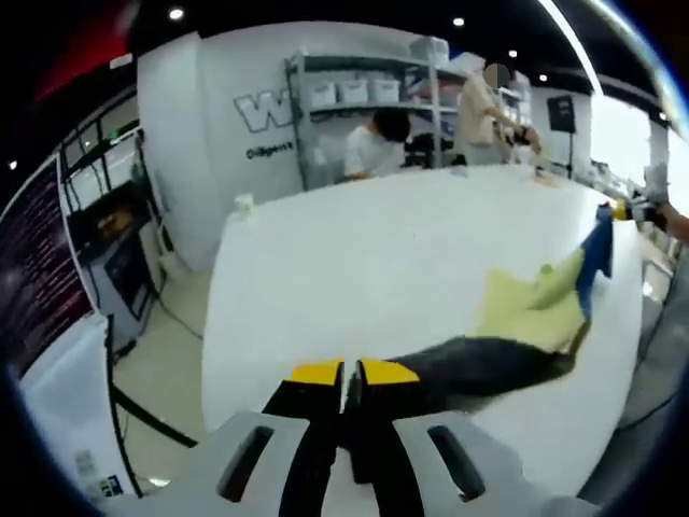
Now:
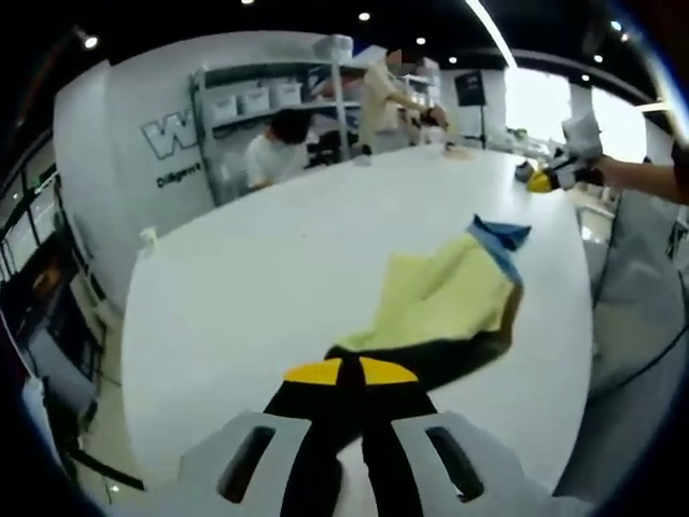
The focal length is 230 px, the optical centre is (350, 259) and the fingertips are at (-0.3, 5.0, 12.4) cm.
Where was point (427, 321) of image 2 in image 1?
[518, 336]
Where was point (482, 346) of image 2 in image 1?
[552, 364]
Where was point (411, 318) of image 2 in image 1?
[504, 331]
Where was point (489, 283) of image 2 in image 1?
[569, 312]
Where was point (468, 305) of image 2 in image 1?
[552, 327]
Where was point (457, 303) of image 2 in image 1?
[544, 323]
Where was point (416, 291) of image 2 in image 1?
[511, 308]
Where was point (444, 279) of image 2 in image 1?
[537, 302]
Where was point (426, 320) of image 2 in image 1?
[518, 335]
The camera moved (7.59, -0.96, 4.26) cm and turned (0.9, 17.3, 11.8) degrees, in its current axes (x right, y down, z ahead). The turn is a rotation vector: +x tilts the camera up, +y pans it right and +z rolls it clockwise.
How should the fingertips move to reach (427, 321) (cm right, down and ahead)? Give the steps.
Match in image 1: (518, 336)
Lens distortion: too large to triangulate
Depth by eye ≈ 23.3 cm
Right of the camera ≈ 8.4 cm
Down from the camera ≈ 6.8 cm
Offset = (right, down, depth) - fingertips = (8.4, 6.8, 23.3) - (-0.3, 5.0, 12.4) = (8.7, 1.8, 10.9) cm
If I closed now, would that point be between the fingertips? no
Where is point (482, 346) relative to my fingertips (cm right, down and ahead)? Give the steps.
Match in image 1: (552, 364)
Lens distortion: too large to triangulate
Depth by eye ≈ 23.0 cm
Right of the camera ≈ 16.0 cm
Down from the camera ≈ 10.5 cm
Offset = (right, down, depth) - fingertips = (16.0, 10.5, 23.0) - (-0.3, 5.0, 12.4) = (16.3, 5.5, 10.6) cm
If I closed now, would that point be between the fingertips? no
